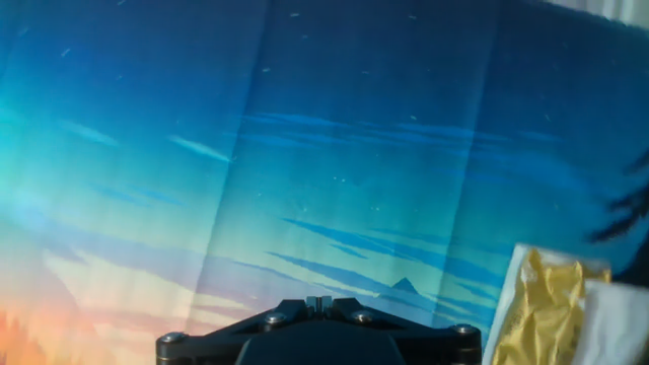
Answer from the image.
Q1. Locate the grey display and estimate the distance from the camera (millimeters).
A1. The camera can't see the grey display from here.

